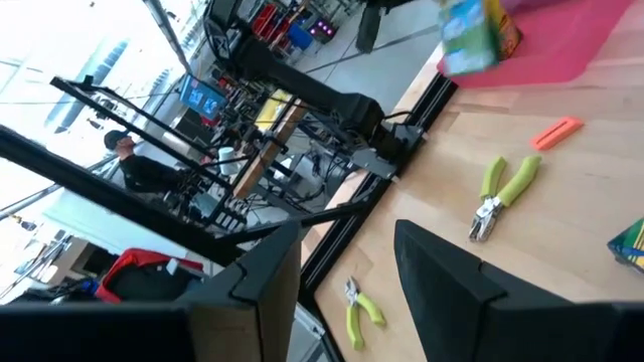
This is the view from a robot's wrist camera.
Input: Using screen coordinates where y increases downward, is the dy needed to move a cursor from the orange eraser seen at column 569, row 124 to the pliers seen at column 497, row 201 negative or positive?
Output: positive
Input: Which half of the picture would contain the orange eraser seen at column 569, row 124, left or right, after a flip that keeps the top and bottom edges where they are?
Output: left
